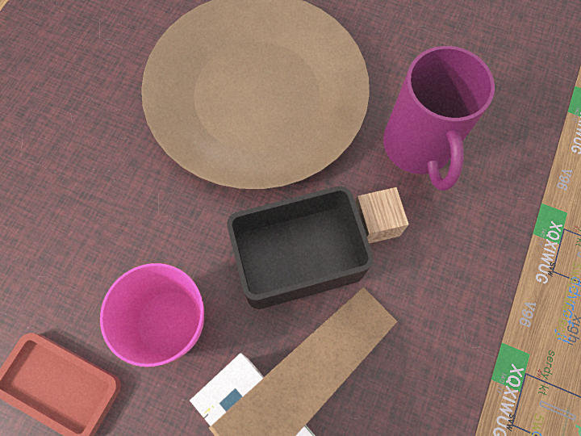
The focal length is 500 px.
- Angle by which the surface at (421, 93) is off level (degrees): 90°
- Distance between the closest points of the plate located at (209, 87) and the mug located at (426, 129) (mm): 24 mm
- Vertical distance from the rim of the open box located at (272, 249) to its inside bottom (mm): 47 mm
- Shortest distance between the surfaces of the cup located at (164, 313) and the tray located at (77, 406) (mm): 31 mm
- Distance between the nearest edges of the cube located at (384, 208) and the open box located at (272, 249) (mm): 6 mm
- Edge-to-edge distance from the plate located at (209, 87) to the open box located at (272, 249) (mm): 24 mm
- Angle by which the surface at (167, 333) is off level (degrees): 0°
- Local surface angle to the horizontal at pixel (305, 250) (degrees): 0°
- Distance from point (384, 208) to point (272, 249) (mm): 110 mm
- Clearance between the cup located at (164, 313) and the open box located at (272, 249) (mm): 34 mm
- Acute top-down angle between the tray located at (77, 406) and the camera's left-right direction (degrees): 27°
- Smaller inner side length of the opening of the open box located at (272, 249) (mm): 70 mm
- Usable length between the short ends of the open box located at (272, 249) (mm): 104 mm
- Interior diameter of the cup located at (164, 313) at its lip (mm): 75 mm
